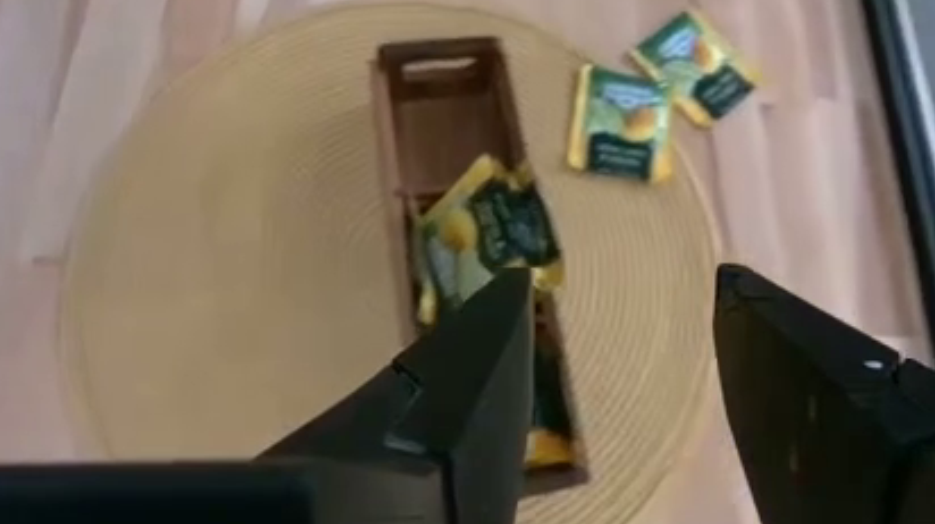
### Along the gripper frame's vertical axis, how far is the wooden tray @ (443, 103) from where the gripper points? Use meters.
Move 0.061 metres down.

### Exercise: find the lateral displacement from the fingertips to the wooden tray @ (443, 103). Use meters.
0.088 metres left.

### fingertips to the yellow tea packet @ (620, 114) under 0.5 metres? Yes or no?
yes

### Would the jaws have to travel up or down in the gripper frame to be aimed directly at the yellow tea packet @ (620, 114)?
You'd move down.

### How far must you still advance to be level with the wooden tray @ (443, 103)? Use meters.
I'd say 0.350 metres.

